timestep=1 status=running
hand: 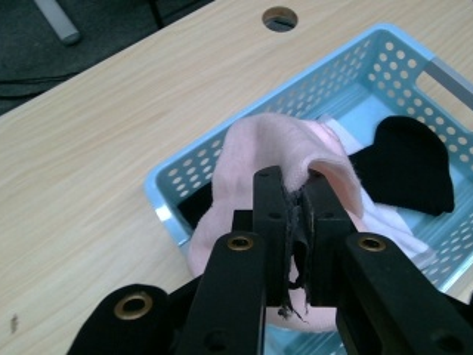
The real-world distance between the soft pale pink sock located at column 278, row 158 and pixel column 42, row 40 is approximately one hundred forty-nine centimetres.
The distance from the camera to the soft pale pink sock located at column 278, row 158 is thirteen centimetres.
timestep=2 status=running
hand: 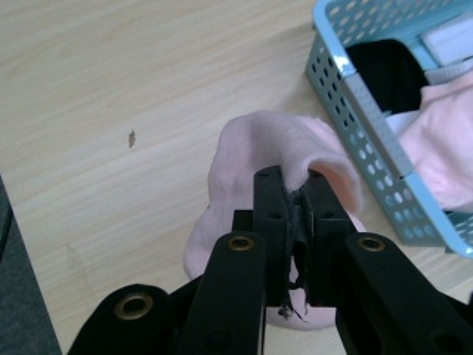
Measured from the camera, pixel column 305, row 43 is thirty-two centimetres away.
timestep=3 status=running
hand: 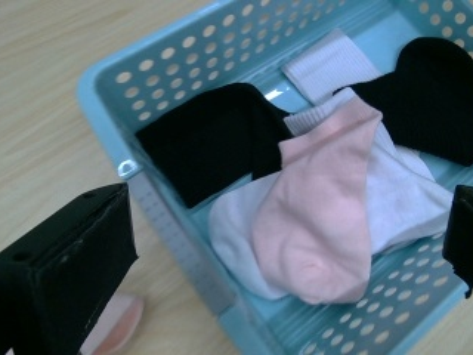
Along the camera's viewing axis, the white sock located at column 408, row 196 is twenty-one centimetres out.
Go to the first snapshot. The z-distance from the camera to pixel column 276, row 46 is forty-two centimetres.
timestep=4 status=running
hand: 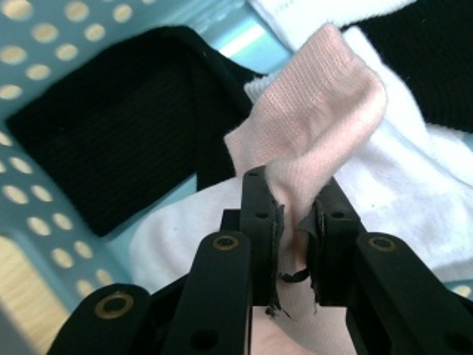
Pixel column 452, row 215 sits thirteen centimetres from the camera.
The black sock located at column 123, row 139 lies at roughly sixteen centimetres from the camera.
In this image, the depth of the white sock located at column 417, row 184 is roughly thirteen centimetres.
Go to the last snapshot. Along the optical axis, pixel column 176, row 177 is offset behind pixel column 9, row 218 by four centimetres.
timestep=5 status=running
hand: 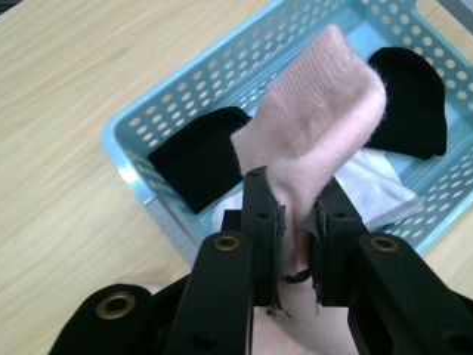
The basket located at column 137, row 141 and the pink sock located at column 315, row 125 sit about twenty-one centimetres from each other.
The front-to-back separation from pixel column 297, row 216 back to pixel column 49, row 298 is twenty centimetres.
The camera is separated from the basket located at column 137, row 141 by twenty-seven centimetres.
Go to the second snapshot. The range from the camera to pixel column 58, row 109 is thirty centimetres.
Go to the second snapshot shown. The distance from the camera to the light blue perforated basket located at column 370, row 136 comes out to twenty-two centimetres.
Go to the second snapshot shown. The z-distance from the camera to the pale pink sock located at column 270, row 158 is fourteen centimetres.
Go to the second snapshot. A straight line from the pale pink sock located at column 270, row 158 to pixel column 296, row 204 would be four centimetres long.
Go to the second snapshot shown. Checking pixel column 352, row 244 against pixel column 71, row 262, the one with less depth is pixel column 352, row 244.
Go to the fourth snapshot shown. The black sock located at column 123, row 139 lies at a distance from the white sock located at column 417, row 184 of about thirteen centimetres.
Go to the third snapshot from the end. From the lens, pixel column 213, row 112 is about twenty-five centimetres away.
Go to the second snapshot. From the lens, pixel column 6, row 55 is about thirty-two centimetres away.
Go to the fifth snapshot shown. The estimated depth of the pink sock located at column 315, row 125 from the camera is nine centimetres.
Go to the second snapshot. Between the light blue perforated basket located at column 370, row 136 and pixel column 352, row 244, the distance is seventeen centimetres.
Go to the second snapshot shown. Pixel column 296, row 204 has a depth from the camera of ten centimetres.
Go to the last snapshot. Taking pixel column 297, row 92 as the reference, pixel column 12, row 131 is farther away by twenty-three centimetres.
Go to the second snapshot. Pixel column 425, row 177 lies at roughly twenty-six centimetres from the camera.
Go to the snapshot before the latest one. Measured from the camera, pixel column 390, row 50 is fifteen centimetres away.
